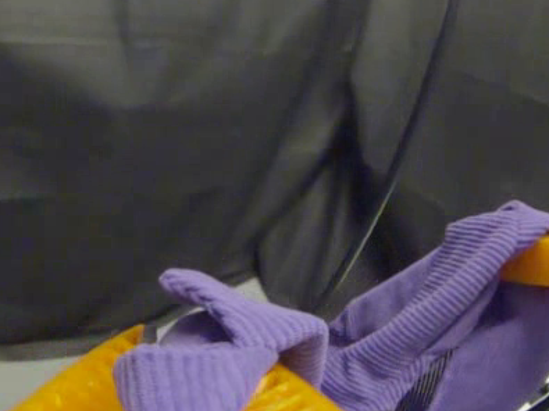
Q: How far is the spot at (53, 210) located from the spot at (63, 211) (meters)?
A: 0.021 meters
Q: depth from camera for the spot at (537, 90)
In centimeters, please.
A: 104.1 centimeters
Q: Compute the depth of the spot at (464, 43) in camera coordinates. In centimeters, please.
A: 107.4 centimeters
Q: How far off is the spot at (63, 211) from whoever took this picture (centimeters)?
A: 85.3 centimeters
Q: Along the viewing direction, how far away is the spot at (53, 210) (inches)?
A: 33.1 inches
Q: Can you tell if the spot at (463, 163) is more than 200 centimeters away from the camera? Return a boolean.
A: false
